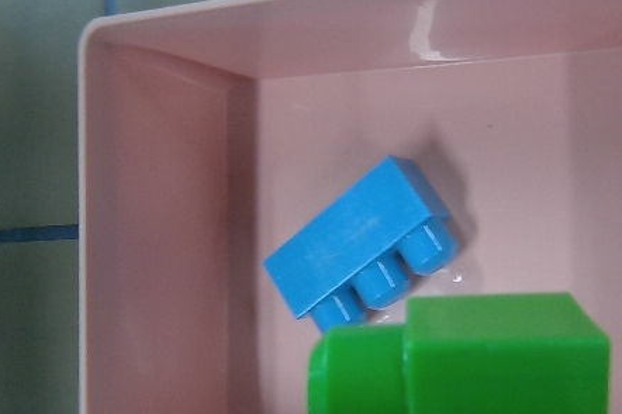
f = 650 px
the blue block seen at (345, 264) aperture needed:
2 inches
